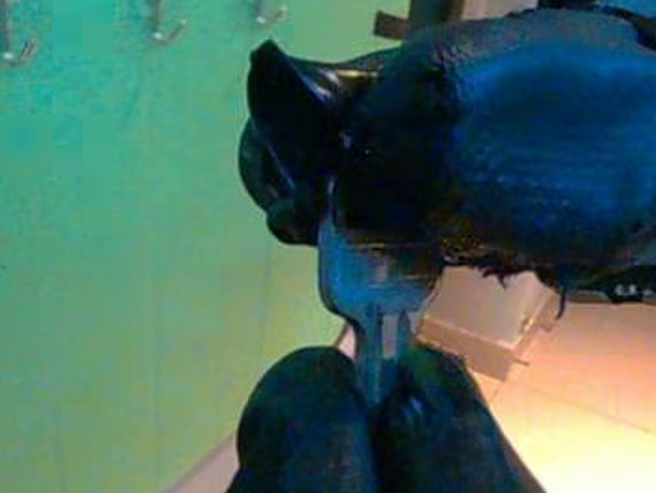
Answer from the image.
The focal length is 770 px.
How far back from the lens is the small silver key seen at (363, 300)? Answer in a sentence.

The small silver key seen at (363, 300) lies at roughly 8.1 cm from the camera.

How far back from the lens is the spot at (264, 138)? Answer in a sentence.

The spot at (264, 138) lies at roughly 7.8 cm from the camera.

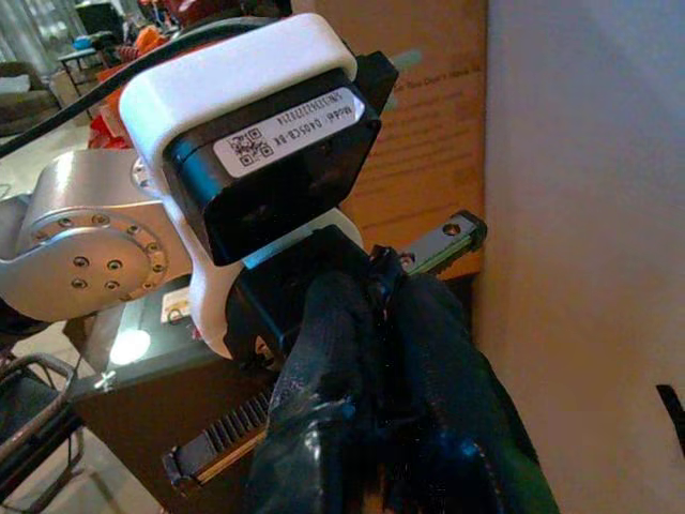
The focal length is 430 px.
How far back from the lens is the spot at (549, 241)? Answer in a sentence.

The spot at (549, 241) lies at roughly 42.4 cm from the camera.

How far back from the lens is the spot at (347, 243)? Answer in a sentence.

The spot at (347, 243) lies at roughly 13.3 cm from the camera.

